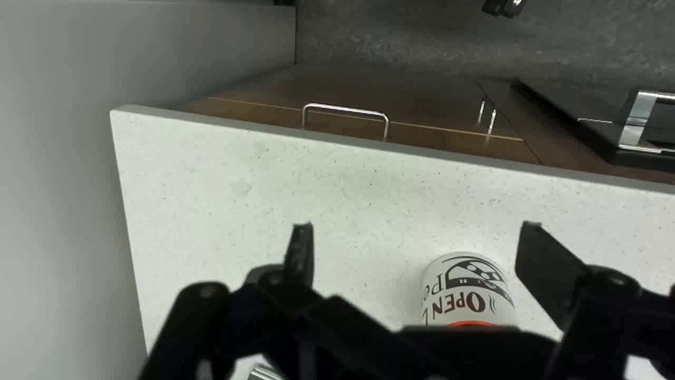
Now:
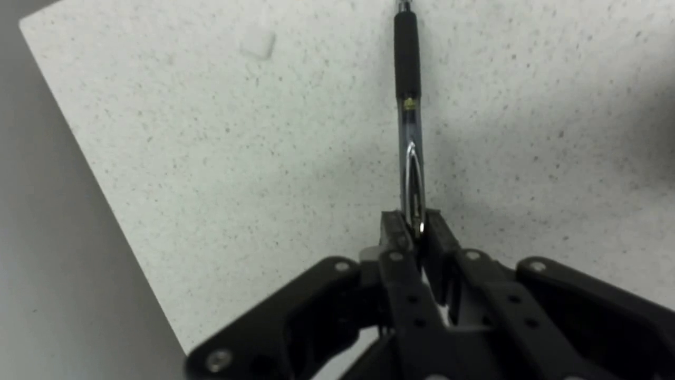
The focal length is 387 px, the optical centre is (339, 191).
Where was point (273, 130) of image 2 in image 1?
[234, 225]
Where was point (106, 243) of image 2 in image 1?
[109, 223]
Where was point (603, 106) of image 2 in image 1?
[385, 282]
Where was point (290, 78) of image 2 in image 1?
[252, 208]
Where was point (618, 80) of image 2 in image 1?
[393, 275]
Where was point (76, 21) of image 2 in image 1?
[146, 129]
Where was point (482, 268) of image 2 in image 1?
on the gripper
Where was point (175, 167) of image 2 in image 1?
[174, 217]
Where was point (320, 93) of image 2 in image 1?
[264, 220]
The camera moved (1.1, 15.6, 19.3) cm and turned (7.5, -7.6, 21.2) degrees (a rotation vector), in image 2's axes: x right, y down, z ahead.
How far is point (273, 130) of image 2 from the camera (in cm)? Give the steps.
Match in image 1: (234, 225)
Lens distortion: small
With the camera's turn undone = (234, 225) rotated by (-7.5, 7.6, -21.2) degrees = (313, 301)
Shift in y = 301 - 130 = 171 px
Pixels from centre = 301 - 191 = 110 px
Depth = (focal length * move down - pixels from centre * move ahead) / shift = (387 * 15.6 - 110 * 19.3) / 171 = (6037.2 - 2123) / 171 = 3914.2 / 171 = 22.9 cm
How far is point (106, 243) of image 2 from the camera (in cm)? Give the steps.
Match in image 1: (109, 223)
Lens distortion: small
With the camera's turn undone = (109, 223) rotated by (-7.5, 7.6, -21.2) degrees = (201, 340)
Shift in y = 340 - 243 = 97 px
Pixels from centre = 340 - 191 = 149 px
Depth = (focal length * move down - pixels from centre * move ahead) / shift = (387 * 15.6 - 149 * 19.3) / 97 = (6037.2 - 2875.7) / 97 = 3161.5 / 97 = 32.6 cm
